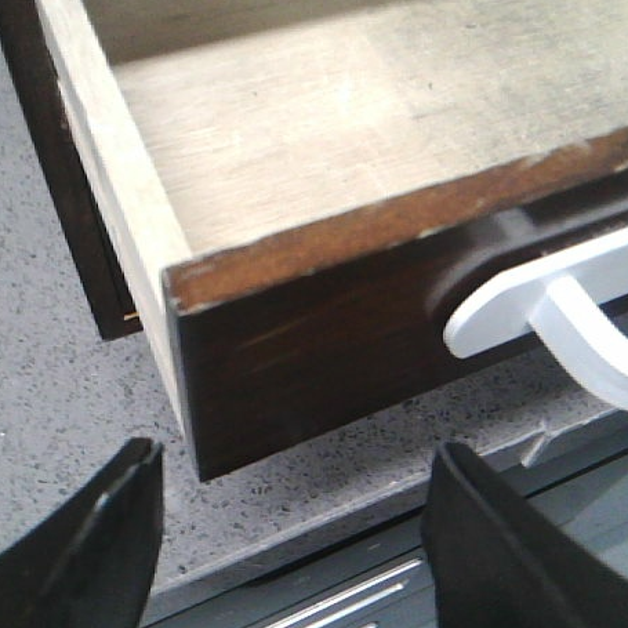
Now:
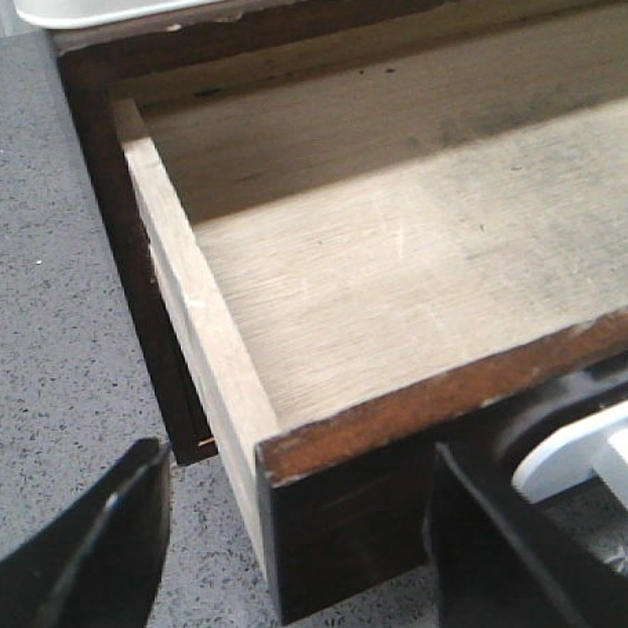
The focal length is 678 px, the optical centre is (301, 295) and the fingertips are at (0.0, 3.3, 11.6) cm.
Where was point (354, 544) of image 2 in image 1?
[276, 394]
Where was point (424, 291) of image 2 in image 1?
[366, 150]
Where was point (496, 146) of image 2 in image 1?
[451, 2]
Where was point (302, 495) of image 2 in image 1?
[216, 331]
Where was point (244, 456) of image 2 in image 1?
[155, 293]
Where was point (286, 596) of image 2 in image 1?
[202, 447]
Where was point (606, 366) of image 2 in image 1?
[552, 211]
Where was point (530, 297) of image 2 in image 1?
[475, 160]
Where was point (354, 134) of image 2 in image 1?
out of view
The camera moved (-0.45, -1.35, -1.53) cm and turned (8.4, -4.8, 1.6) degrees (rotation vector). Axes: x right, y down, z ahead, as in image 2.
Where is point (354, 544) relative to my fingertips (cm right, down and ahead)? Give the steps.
Match in image 1: (276, 394)
Lens distortion: small
With the camera's turn undone = (276, 394) rotated by (-8.4, 4.8, -1.6) degrees = (337, 499)
Shift in y = 499 − 544 = -45 px
Pixels from centre = 499 − 295 = 204 px
Depth = (focal length × move down − pixels from centre × move ahead) ÷ shift = (678 × (-1.35) − 204 × (-1.53)) ÷ (-45) = (-915.3 − (-312.12)) ÷ (-45) = -603.18 ÷ (-45) = 13.4 cm
Right of the camera = (x − centre x) × depth ÷ focal length = (354 − 301) × 13.4 ÷ 678 = 1.0 cm
Down from the camera = (y − centre y) × depth ÷ focal length = (544 − 295) × 13.4 ÷ 678 = 4.9 cm
From the fingertips = (right, down, depth) − fingertips = (1.0, 4.9, 13.4) − (0.0, 3.3, 11.6) = (1.0, 1.6, 1.8) cm
If I closed now, would that point be between the fingertips? no
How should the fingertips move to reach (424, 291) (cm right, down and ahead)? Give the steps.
Match in image 1: (366, 150)
Lens distortion: small
With the camera's turn undone = (366, 150) rotated by (-8.4, 4.8, -1.6) degrees = (419, 248)
Shift in y = 248 − 291 = -43 px
Pixels from centre = 248 − 295 = -47 px
Depth = (focal length × move down − pixels from centre × move ahead) ÷ shift = (678 × (-1.35) − (-47) × (-1.53)) ÷ (-43) = (-915.3 − 71.91) ÷ (-43) = -987.21 ÷ (-43) = 23.0 cm
Right of the camera = (x − centre x) × depth ÷ focal length = (424 − 301) × 23.0 ÷ 678 = 4.2 cm
Down from the camera = (y − centre y) × depth ÷ focal length = (291 − 295) × 23.0 ÷ 678 = -0.1 cm
From the fingertips = (right, down, depth) − fingertips = (4.2, -0.1, 23.0) − (0.0, 3.3, 11.6) = (4.2, -3.4, 11.4) cm
If I closed now, would that point be between the fingertips? no
